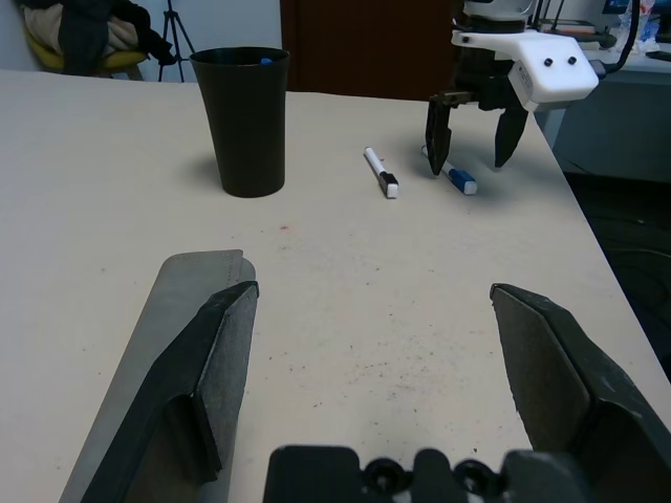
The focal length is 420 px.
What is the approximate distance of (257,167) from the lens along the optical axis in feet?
1.169

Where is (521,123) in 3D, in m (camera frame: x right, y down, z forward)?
(0.164, -0.117, 0.366)

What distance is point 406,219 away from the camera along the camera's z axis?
34.6 cm

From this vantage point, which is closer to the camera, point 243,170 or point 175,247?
point 175,247

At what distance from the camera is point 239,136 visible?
0.336 meters

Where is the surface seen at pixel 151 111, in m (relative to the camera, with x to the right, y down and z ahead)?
(-0.268, -0.204, 0.586)

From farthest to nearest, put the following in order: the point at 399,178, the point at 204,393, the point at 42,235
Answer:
1. the point at 399,178
2. the point at 42,235
3. the point at 204,393

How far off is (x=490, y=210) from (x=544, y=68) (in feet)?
0.395

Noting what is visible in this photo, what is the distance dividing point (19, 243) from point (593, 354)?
0.374m

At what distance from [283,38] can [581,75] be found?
1.939 metres

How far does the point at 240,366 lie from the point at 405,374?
0.133m

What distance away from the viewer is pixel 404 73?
76.16 inches

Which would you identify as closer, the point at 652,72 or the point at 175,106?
the point at 175,106

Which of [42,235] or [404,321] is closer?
[404,321]

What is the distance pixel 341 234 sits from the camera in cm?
32.7

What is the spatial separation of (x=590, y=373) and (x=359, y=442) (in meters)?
0.131

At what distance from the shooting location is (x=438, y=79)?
192.1 centimetres

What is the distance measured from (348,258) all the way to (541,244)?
15.0 cm

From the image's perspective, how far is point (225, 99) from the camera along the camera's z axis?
1.034 ft

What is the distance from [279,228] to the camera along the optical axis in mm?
331

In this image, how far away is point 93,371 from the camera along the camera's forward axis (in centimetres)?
21.5

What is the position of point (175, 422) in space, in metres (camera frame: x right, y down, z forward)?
(-0.029, 0.031, 0.074)

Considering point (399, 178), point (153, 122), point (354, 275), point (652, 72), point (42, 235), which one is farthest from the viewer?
point (652, 72)
